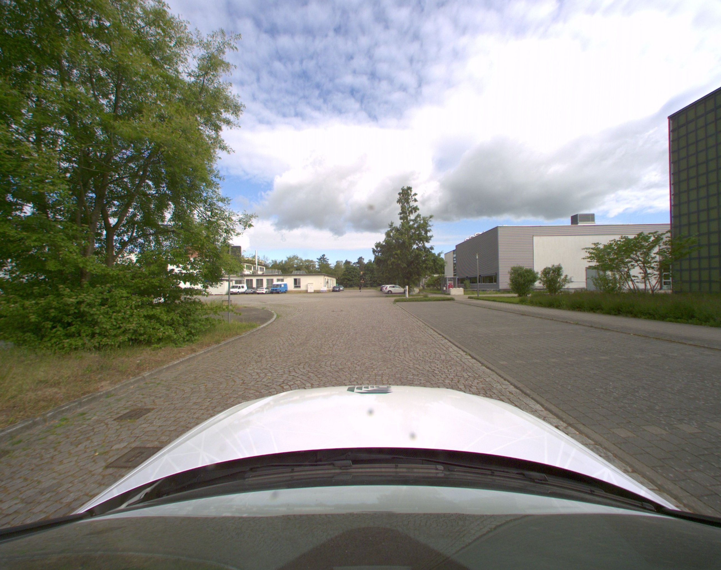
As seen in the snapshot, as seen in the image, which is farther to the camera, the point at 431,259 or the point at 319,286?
the point at 319,286

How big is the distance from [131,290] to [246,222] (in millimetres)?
2786

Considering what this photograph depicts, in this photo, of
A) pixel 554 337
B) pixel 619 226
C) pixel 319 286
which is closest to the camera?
pixel 554 337

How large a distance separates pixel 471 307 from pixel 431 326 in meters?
7.51

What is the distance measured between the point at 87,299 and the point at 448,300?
71.3 ft

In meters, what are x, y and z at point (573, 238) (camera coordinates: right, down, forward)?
(26.90, -5.71, 34.86)

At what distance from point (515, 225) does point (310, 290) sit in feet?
140

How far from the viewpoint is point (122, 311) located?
528 cm

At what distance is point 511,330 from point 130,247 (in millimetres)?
11699

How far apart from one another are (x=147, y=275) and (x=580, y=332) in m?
10.8

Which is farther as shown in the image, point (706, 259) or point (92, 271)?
point (706, 259)

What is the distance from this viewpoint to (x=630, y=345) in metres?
5.86

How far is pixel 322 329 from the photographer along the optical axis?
9381 mm

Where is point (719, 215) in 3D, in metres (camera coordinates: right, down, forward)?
(17.02, -3.24, 12.96)

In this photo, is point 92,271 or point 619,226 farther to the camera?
point 619,226

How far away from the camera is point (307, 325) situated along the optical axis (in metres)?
10.7

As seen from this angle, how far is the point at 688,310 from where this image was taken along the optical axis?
8.53 metres

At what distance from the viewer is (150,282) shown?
608cm

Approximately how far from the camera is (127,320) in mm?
5494

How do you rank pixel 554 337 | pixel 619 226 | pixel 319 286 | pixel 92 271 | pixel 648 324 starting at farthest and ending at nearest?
pixel 319 286 > pixel 619 226 > pixel 648 324 > pixel 554 337 > pixel 92 271

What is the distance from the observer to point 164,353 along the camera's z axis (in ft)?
19.0

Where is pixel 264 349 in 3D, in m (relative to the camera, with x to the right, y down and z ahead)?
(-2.52, 1.61, 6.70)

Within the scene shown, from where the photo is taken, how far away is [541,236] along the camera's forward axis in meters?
34.9
